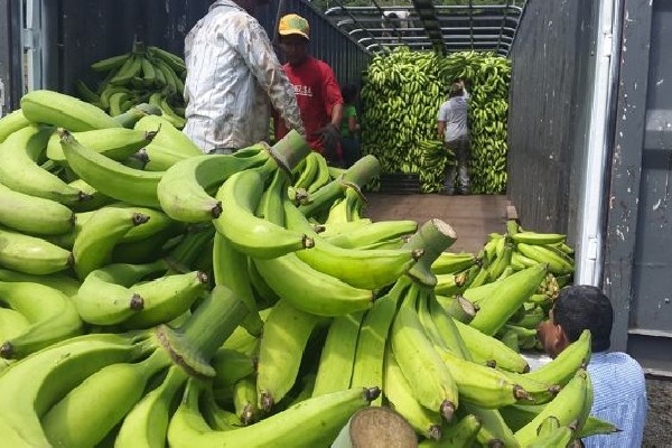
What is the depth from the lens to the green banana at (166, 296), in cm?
179.6
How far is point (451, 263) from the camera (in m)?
3.064
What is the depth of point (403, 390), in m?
1.661
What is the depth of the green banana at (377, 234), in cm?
207.6
